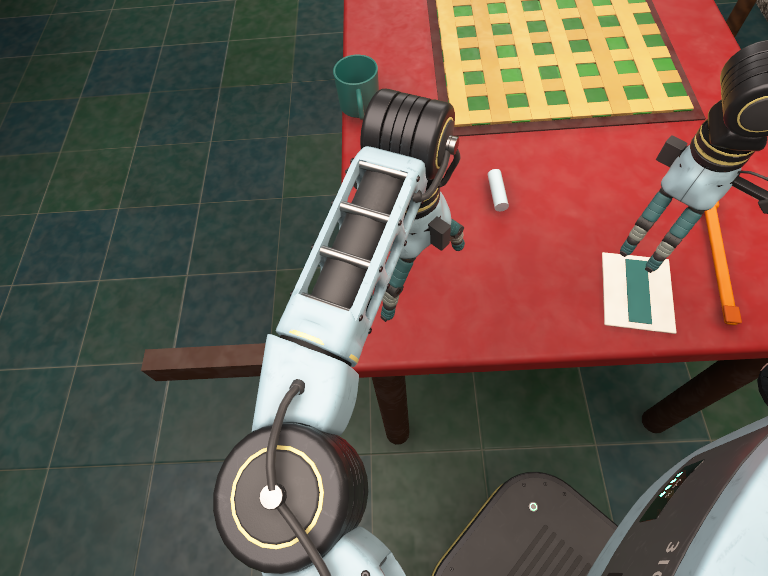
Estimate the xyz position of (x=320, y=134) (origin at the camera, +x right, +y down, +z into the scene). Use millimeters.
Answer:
(-260, -628, 2109)

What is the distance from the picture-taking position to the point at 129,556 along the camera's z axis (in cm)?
140.1

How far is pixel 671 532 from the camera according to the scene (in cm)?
36.6

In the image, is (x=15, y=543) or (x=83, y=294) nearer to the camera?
(x=15, y=543)

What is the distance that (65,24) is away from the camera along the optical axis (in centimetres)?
257.9

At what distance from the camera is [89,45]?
8.154ft

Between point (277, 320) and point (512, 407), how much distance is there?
0.798 meters

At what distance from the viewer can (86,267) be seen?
73.45 inches

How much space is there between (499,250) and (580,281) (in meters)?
0.146

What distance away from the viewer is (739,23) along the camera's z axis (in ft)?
6.581

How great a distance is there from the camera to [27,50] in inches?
98.30

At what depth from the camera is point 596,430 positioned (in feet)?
4.866

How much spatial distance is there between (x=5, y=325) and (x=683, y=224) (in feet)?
6.665

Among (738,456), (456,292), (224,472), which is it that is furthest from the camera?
(456,292)

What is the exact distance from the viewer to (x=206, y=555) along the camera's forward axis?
4.563 ft

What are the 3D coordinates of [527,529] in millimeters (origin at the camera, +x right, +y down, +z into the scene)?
(321, 540, 1153)

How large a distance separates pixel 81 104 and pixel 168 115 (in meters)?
0.426

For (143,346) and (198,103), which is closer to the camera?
(143,346)

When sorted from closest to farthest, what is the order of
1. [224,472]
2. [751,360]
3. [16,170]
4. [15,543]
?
[224,472] → [751,360] → [15,543] → [16,170]

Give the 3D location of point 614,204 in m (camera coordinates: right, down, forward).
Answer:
(0.424, -0.153, 0.947)

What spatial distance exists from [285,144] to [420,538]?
1.527 meters

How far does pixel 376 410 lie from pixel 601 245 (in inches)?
34.64

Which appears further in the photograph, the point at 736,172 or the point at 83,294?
the point at 83,294
